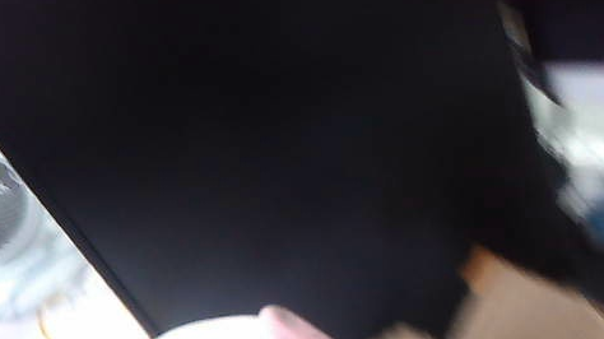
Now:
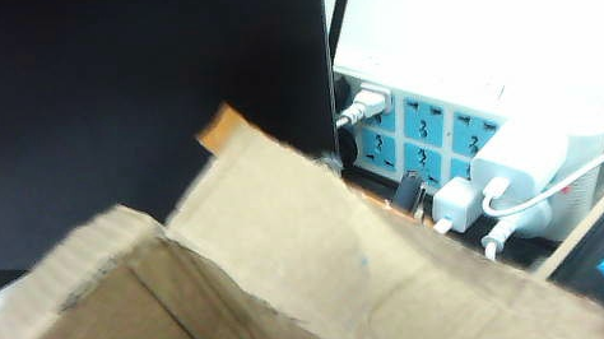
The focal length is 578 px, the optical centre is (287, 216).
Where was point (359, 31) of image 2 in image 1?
[571, 119]
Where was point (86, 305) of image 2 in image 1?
out of view
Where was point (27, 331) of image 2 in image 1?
out of view
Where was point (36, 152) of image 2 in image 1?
[321, 287]
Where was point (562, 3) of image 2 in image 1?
out of view
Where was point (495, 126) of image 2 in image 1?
out of view
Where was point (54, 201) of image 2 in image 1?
[334, 321]
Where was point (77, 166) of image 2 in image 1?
[352, 294]
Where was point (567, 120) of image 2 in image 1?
out of view
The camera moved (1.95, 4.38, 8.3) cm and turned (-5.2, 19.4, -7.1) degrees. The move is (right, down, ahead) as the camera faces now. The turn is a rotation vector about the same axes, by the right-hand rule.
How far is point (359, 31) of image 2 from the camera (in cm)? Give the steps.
In image 1: (571, 119)
Lens distortion: small
Without the rotation = (571, 119) rotated by (5.2, -19.4, 7.1) degrees = (370, 98)
Disparity in y = 98 − 31 = 67 px
Pixels from centre = 98 − 216 = -118 px
Depth = (focal length × move down − pixels from centre × move ahead) ÷ disparity = (578 × 4.38 − (-118) × 8.3) ÷ 67 = (2531.64 − (-979.4)) ÷ 67 = 3511.04 ÷ 67 = 52.4 cm
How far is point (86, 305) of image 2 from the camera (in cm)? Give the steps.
In image 1: out of view, so can't triangulate
Estimated depth ≈ 22.4 cm
